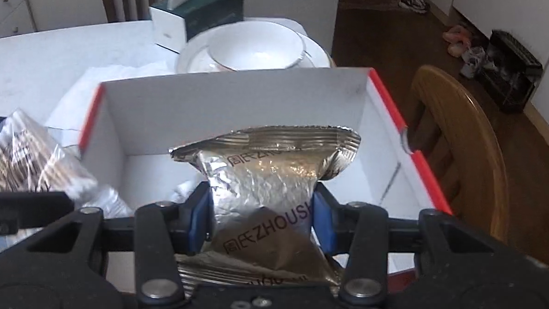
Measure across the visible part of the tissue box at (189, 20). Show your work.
Actual span ≈ 16.2 cm
Edges: (153, 30), (243, 8)
Apparent span = √((243 − 153)² + (30 − 8)²) = 93 px
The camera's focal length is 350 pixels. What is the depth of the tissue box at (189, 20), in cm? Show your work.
Distance from the camera = focal length × actual span / apparent span = 350 × 16.2 / 93 = 61.0 cm
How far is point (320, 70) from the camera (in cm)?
34.0
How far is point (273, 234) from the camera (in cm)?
12.9
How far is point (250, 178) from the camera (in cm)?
13.6
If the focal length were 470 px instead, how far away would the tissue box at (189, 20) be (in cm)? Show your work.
Distance from the camera = focal length × actual span / apparent span = 470 × 16.2 / 93 = 81.9 cm
